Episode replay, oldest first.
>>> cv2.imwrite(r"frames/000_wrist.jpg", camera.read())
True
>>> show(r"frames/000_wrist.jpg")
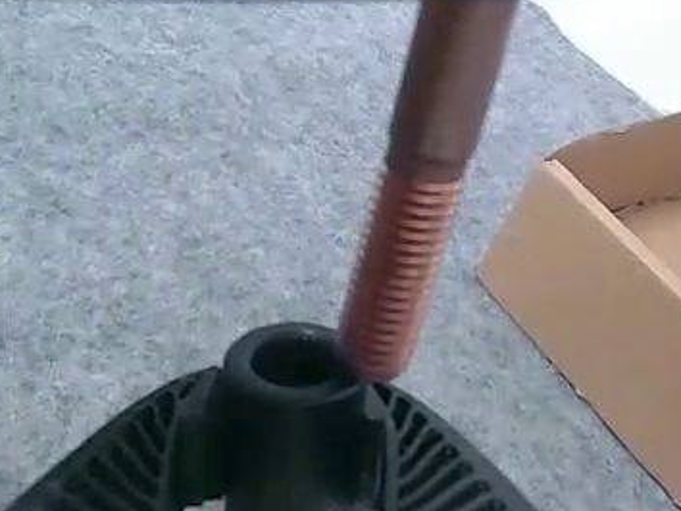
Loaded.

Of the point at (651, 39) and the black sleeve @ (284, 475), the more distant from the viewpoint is the point at (651, 39).
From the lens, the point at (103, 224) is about 33.0 cm away.
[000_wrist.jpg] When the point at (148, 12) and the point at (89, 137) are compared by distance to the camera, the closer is the point at (89, 137).
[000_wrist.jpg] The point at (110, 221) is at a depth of 33.3 cm.
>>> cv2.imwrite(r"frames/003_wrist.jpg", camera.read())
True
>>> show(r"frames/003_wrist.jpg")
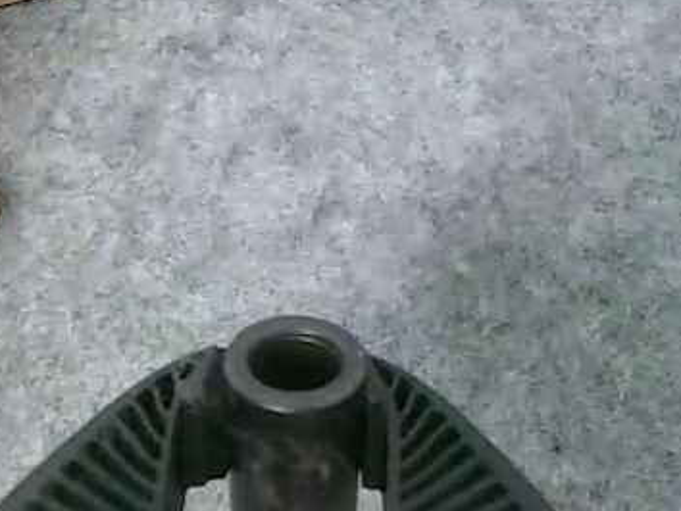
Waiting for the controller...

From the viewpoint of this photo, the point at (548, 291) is 21.5 cm away.
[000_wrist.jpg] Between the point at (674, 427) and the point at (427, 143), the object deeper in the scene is the point at (674, 427).
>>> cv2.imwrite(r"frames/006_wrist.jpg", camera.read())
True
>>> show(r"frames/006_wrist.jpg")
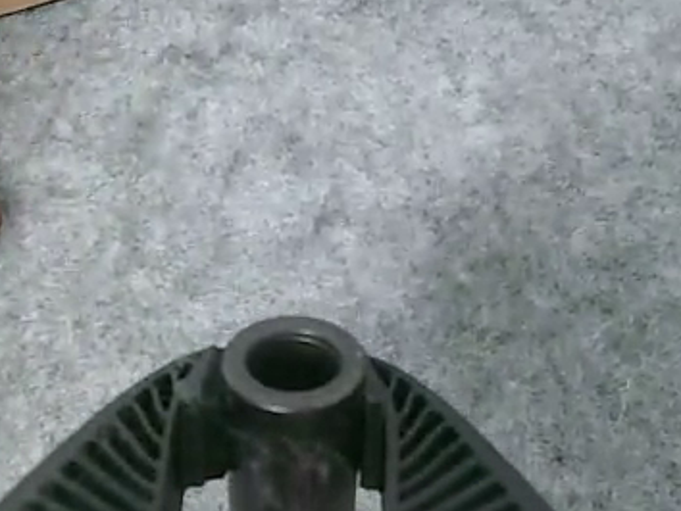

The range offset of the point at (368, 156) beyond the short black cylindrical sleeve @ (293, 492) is 11.2 cm.
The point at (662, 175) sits 22.1 cm from the camera.
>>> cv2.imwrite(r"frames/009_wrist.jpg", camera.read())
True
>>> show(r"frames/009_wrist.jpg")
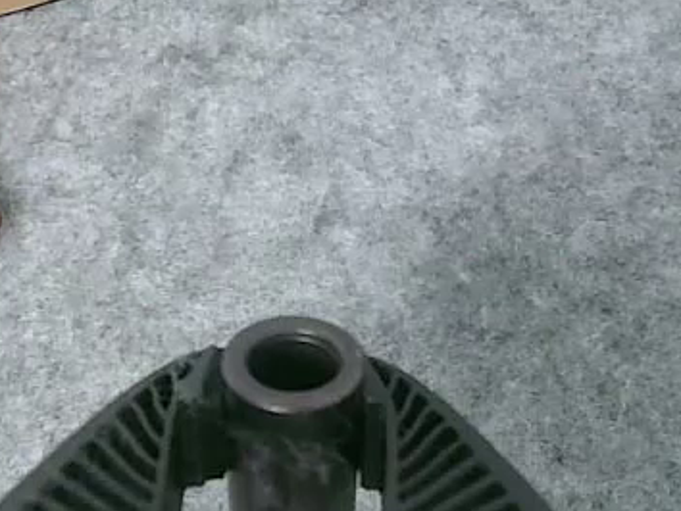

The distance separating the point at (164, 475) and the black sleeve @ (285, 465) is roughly 2.1 cm.
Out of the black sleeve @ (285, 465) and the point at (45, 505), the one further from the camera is the black sleeve @ (285, 465).
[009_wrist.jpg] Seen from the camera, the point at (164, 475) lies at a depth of 10.4 cm.
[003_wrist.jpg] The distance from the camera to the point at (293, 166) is 23.5 cm.
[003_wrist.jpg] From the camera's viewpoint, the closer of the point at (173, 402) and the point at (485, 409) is the point at (173, 402).
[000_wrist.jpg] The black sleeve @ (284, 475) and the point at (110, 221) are 23.3 cm apart.
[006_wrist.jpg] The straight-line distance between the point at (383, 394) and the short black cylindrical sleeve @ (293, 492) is 1.9 cm.
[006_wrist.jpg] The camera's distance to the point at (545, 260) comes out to 21.8 cm.
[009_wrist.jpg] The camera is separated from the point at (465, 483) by 10.5 cm.
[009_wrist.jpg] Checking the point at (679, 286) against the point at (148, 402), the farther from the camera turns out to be the point at (679, 286).
